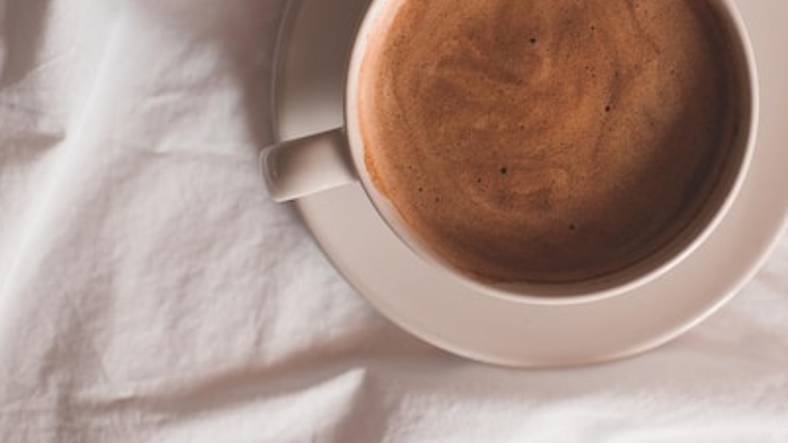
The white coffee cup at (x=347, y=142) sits 0.43 meters from the camera.
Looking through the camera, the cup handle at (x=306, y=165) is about 0.43 meters away.
